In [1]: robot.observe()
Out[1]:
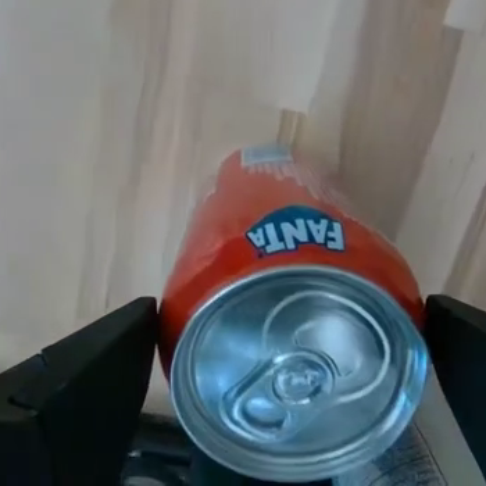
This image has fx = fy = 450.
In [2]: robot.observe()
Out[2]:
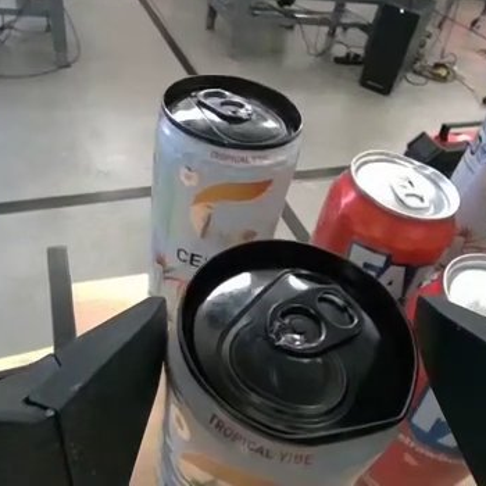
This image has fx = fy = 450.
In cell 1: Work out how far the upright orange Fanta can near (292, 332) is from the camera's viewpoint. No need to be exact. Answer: 93mm.
